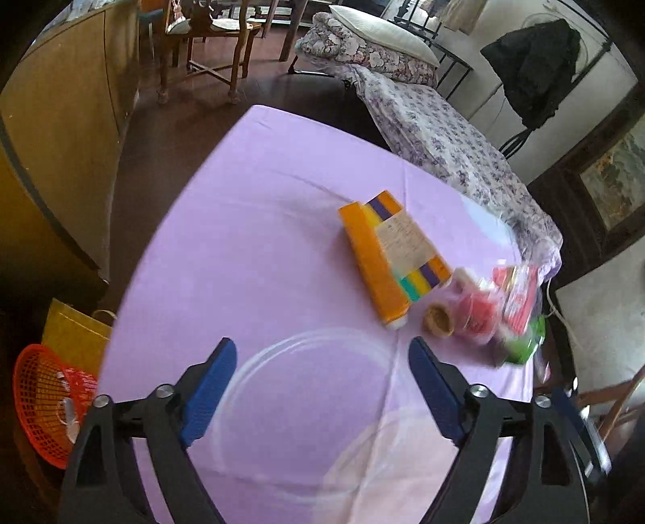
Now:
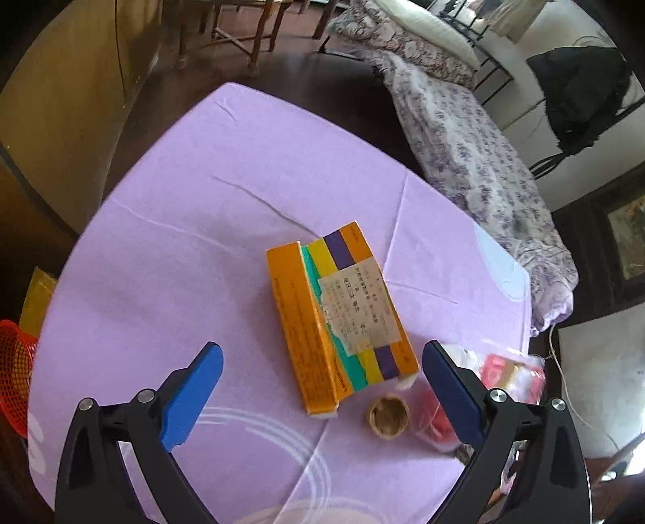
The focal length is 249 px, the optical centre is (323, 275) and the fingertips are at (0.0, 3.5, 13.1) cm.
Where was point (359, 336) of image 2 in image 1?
[406, 263]
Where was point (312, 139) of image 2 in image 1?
[333, 143]
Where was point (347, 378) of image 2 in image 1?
[406, 293]
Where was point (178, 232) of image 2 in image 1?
[260, 209]
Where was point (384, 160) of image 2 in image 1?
[384, 153]
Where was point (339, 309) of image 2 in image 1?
[389, 246]
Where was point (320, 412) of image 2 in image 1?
[395, 318]
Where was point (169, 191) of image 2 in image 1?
[242, 182]
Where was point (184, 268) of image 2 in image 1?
[272, 232]
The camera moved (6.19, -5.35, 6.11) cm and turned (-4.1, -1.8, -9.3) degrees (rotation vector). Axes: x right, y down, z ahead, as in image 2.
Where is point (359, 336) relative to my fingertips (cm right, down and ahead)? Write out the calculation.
In image 1: (406, 263)
Lens distortion: small
Without the rotation = (406, 263) rotated by (4.1, 1.8, 9.3) degrees = (417, 259)
Disparity in y = 259 - 336 = -77 px
Pixels from centre = 259 - 275 = -16 px
Depth = (focal length * move down - pixels from centre * move ahead) / disparity = (249 * (-5.35) - (-16) * 6.11) / (-77) = (-1332.15 - (-97.76)) / (-77) = -1234.39 / (-77) = 16.0 cm
Right of the camera ~ 2.4 cm
Down from the camera ~ 4.1 cm
Offset = (right, down, depth) - fingertips = (2.4, 4.1, 16.0) - (0.0, 3.5, 13.1) = (2.4, 0.6, 2.9) cm
If I closed now, would that point be between the fingertips? no
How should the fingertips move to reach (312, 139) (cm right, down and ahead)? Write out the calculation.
In image 1: (333, 143)
Lens distortion: too large to triangulate
Estimated depth ~ 20.8 cm
Right of the camera ~ -1.0 cm
Down from the camera ~ -12.7 cm
Offset = (right, down, depth) - fingertips = (-1.0, -12.7, 20.8) - (0.0, 3.5, 13.1) = (-1.0, -16.2, 7.7) cm
If I closed now, would that point be between the fingertips? no
